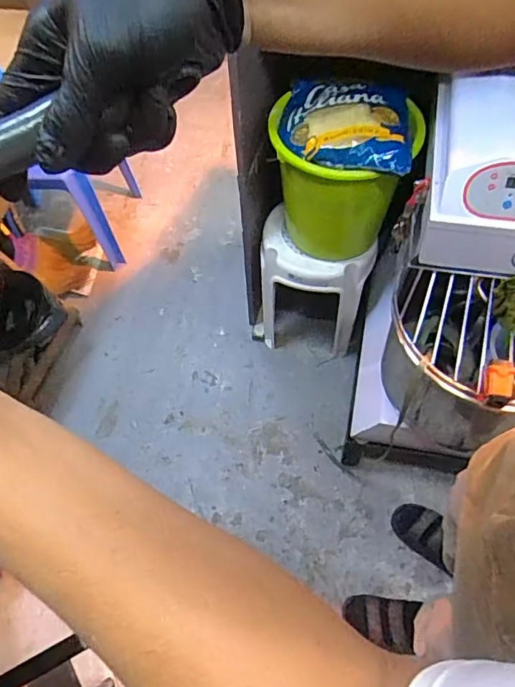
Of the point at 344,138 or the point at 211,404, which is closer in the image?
the point at 344,138

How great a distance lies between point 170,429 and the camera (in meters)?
1.563

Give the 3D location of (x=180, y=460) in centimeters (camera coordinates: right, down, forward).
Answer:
(-22.9, 34.9, 151.5)

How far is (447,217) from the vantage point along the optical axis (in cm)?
89.3

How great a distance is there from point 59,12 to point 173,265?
169.7 centimetres

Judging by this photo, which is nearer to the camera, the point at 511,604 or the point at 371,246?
the point at 511,604

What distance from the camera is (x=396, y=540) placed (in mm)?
1375

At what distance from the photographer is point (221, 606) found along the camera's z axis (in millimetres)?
225

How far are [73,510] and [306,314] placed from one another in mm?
1557

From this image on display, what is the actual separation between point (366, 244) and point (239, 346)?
562 mm

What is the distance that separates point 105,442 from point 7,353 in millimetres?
388

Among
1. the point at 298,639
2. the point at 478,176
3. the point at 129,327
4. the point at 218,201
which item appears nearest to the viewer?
the point at 298,639

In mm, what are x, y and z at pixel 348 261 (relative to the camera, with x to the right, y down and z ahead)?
(237, -214, 1330)

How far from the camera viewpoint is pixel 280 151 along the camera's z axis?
1.078 metres

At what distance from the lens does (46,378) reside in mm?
1620

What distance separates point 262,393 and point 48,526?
4.684ft

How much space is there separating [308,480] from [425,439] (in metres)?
0.376

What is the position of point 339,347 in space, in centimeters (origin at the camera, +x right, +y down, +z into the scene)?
(27.1, 1.3, 168.0)

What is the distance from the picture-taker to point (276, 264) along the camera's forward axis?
1377mm

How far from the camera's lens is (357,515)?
141.3cm

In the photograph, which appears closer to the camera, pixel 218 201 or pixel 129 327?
pixel 129 327

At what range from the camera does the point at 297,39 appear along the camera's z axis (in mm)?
299

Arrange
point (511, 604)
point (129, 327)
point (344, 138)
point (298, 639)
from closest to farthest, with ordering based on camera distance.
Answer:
point (298, 639) → point (511, 604) → point (344, 138) → point (129, 327)
